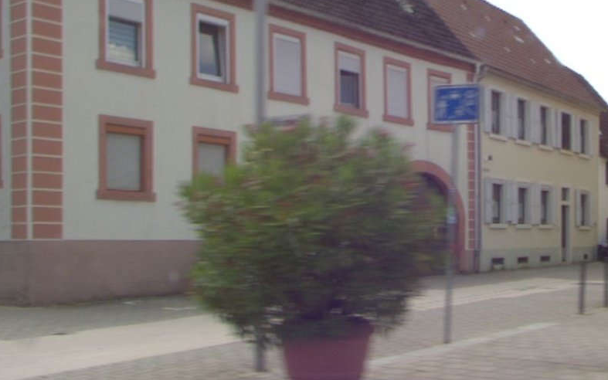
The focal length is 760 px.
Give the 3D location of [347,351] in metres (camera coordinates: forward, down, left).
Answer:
(5.49, 1.13, -0.33)

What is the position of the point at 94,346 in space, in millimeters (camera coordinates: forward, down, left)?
(10358, 1987, 2705)

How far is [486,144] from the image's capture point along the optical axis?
1019 inches

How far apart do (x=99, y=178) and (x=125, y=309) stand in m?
3.14

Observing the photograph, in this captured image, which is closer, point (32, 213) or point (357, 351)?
point (357, 351)

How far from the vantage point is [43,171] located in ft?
52.6

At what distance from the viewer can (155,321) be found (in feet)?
43.1

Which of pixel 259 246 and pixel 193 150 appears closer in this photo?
pixel 259 246

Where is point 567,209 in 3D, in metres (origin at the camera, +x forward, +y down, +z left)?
(31.30, 0.78, -11.29)

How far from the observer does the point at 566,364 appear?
24.1 feet

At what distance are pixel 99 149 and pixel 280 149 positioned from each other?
11.9 m

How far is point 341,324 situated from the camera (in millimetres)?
5433

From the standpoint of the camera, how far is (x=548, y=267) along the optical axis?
94.2ft

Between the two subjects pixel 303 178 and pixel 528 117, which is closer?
pixel 303 178

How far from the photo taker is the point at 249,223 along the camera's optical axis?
5143 mm

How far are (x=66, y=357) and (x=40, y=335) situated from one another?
2.33 metres

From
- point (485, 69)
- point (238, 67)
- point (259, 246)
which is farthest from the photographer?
point (485, 69)

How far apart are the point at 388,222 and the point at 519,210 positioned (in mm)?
24015

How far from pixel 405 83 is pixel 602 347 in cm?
1554

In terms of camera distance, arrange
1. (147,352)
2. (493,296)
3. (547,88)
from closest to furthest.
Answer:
(147,352) < (493,296) < (547,88)

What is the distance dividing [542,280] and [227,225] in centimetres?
1884

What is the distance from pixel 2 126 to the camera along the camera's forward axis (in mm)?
16656

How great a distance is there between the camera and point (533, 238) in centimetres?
2849
